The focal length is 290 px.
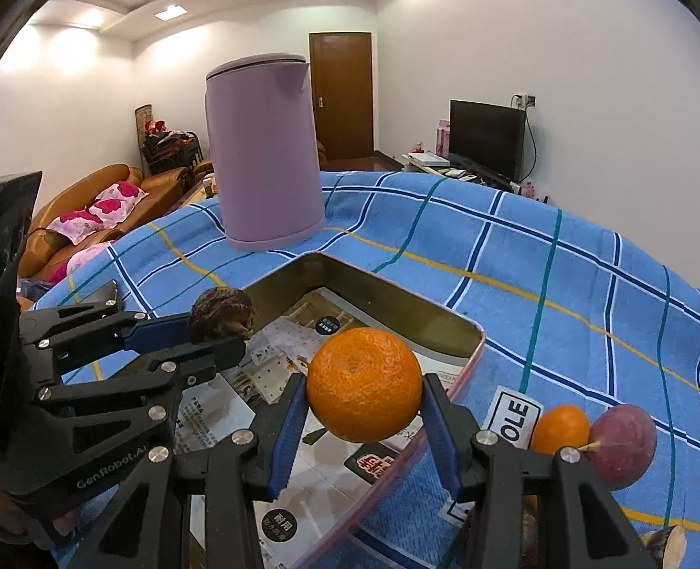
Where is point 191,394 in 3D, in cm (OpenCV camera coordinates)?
(-11.2, 7.5, 17.4)

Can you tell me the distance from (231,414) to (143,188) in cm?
350.9

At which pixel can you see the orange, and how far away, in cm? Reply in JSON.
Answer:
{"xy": [365, 382], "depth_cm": 9.7}

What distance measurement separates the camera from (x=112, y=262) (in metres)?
0.305

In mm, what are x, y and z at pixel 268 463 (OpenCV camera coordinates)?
(-23, 48, 67)

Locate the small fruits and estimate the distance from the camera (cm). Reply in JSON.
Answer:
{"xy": [560, 429], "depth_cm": 11.1}

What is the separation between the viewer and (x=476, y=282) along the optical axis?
0.262 m

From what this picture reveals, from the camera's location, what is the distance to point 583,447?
0.098 metres

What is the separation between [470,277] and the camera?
26.8cm

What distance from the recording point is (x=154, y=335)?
0.433ft

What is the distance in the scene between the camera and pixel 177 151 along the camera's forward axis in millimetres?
2996

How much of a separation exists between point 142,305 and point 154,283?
0.039 metres

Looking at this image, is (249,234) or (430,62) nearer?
(249,234)

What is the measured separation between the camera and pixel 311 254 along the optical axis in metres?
0.231

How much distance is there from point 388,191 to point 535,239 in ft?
0.620

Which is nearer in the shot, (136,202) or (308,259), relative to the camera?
(308,259)

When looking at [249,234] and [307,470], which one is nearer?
[307,470]

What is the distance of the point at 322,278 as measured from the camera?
247mm

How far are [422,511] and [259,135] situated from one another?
0.341m
